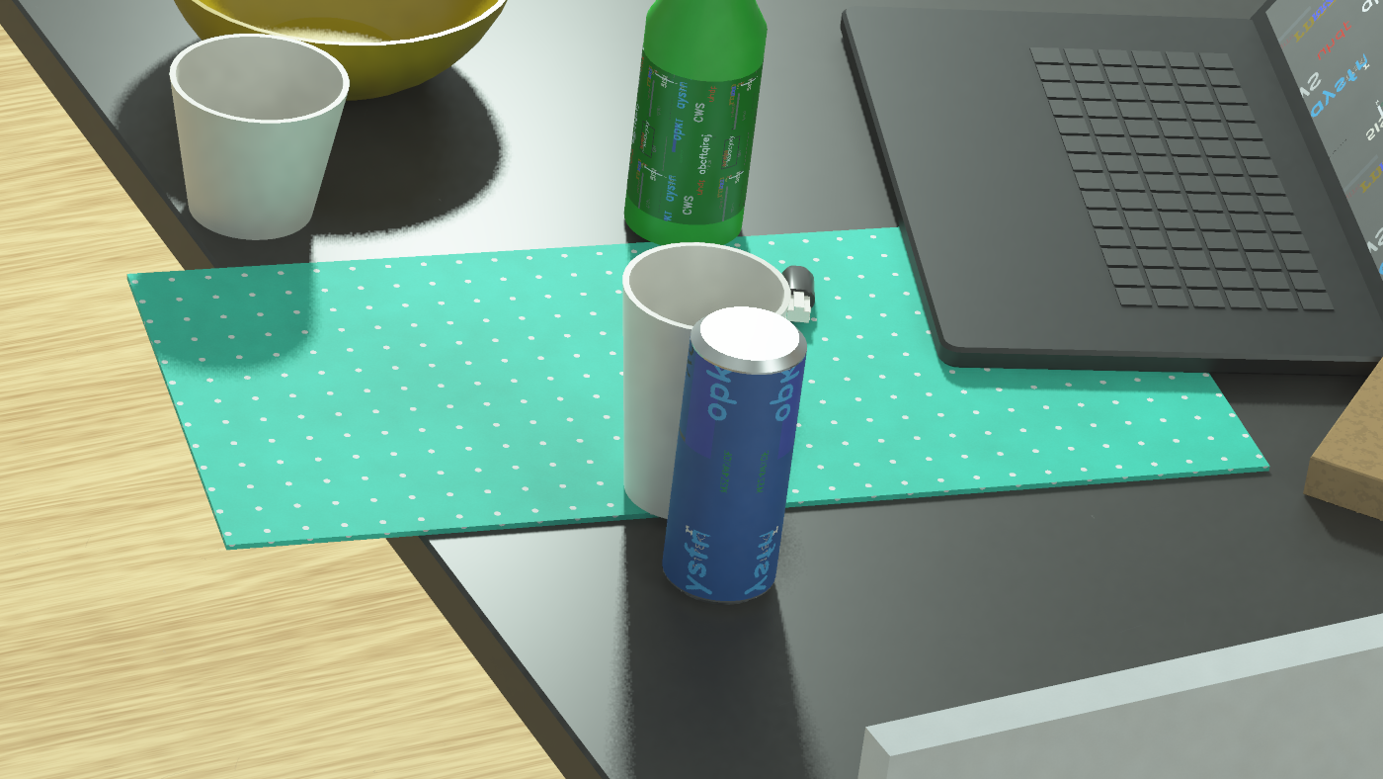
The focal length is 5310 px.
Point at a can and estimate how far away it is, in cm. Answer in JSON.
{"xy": [734, 455], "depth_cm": 239.7}
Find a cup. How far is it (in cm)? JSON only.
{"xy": [255, 130], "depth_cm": 262.4}
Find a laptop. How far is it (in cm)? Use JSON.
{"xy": [1136, 184], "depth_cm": 278.2}
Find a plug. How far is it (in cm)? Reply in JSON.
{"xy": [799, 293], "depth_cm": 265.7}
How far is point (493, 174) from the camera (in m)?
2.753
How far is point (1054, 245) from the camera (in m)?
2.722
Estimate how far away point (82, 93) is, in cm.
278.2
